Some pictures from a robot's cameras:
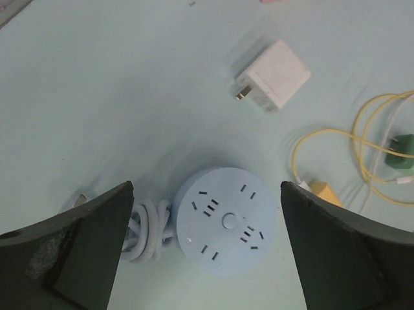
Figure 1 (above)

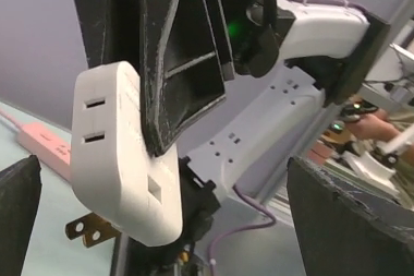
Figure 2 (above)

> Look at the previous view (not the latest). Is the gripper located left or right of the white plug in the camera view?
left
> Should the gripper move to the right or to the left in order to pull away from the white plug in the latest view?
right
